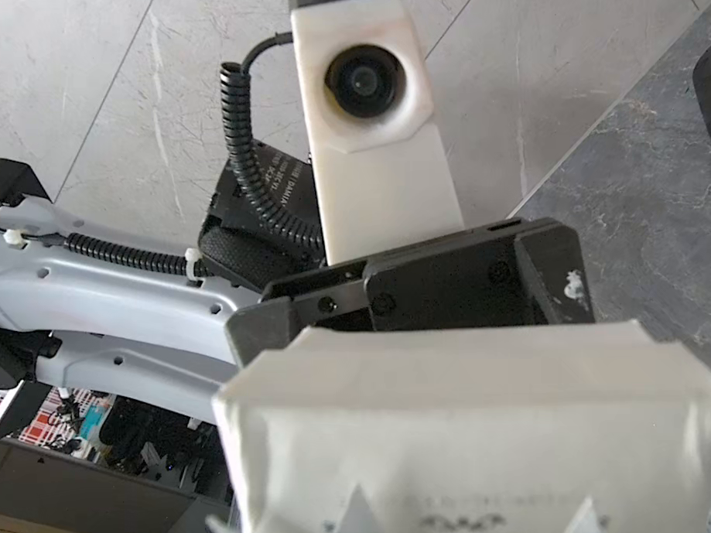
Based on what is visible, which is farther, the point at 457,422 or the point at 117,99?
the point at 117,99

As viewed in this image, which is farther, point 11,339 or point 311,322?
point 11,339

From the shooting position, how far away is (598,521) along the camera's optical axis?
6.7 cm

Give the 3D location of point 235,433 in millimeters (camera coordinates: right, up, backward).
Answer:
(-16, -23, -82)

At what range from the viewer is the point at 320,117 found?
0.497ft

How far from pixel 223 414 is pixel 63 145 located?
722 millimetres

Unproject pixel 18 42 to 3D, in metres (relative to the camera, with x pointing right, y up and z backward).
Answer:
(-0.337, 0.218, -0.654)

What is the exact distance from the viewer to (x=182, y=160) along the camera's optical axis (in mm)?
716

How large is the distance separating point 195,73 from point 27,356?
36.6 cm

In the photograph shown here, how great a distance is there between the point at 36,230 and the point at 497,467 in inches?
13.04

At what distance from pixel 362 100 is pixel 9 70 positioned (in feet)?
2.141

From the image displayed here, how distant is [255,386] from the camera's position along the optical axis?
0.087 metres

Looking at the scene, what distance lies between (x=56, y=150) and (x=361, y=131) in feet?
2.191

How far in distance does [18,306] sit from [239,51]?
383 mm

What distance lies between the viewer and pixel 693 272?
1.145ft

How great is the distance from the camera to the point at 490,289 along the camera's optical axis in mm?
168

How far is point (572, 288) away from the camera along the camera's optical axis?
14.5 centimetres

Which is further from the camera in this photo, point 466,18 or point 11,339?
point 466,18

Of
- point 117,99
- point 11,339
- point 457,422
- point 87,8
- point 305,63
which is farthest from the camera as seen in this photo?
point 117,99

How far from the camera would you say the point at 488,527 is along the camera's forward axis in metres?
0.072

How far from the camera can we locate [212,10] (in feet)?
2.019

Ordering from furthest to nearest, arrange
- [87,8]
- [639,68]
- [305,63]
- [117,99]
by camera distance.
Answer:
[117,99], [87,8], [639,68], [305,63]

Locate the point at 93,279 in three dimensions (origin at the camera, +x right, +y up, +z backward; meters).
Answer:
(-0.136, -0.007, -0.327)
